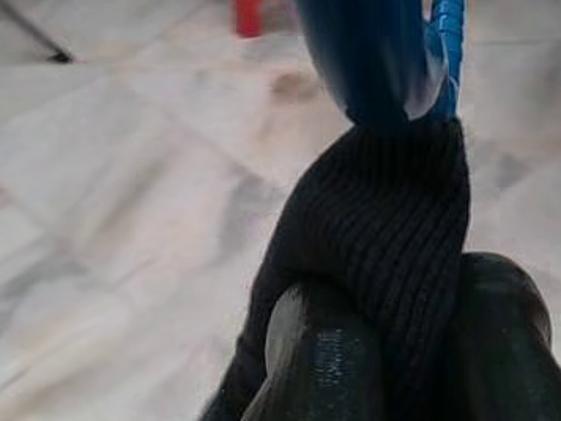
> How far is the point at x=8, y=259 from me, looking through this camera?
Approx. 112.9 cm
> Which of the point at x=304, y=199 and the point at x=89, y=284 is the camera farther from?
The point at x=89, y=284
> Compute the depth of the point at x=319, y=230 in camera coordinates.
Approx. 8.1 cm
> Find the distance between the point at x=37, y=262 and the camera.
Approx. 111.7 cm
> Distance of the point at x=342, y=240 from the lens?
Approx. 7.7 cm
> How far away does the point at x=98, y=246 sit from the point where this was shot?
Approx. 111.8 cm
> Tell me how far it is between the point at x=37, y=262 and the point at x=342, y=240.
Approx. 112.2 cm
> What is the Euclidean distance between the point at x=89, y=284 and the point at x=304, y=199?
Approx. 104.1 cm
